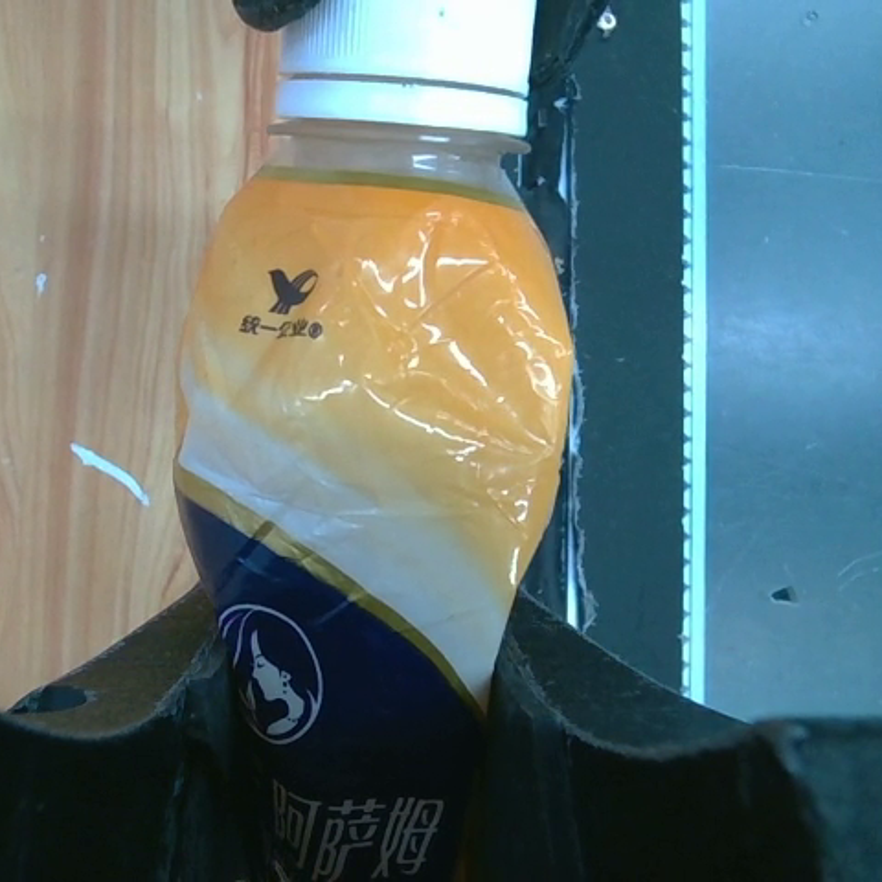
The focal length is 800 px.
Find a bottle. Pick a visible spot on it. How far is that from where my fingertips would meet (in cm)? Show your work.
Where the fingertips would meet: at (363, 541), depth ≈ 14.9 cm
Bottle: at (375, 357), depth ≈ 7.8 cm
Ahead = object depth - fingertip depth = 7.8 - 14.9 = -7.1 cm
Right of the fingertips ≈ 0.2 cm
Down from the fingertips ≈ -2.6 cm
Total distance = √(ahead² + right² + down²) = √((-7.1)² + 0.2² + (-2.6)²) = 7.6 cm
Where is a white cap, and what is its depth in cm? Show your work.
Position in the image: (412, 63)
Edge pixels: (281, 50), (528, 69)
Apparent span = √((528 - 281)² + (69 - 50)²) = 248 px
Real span ≈ 2.7 cm
Distance = focal length · real span / apparent span = 800 · 2.7 / 248 = 8.7 cm
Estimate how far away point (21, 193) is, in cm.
27.8
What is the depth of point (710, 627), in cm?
34.3
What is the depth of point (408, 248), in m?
0.080
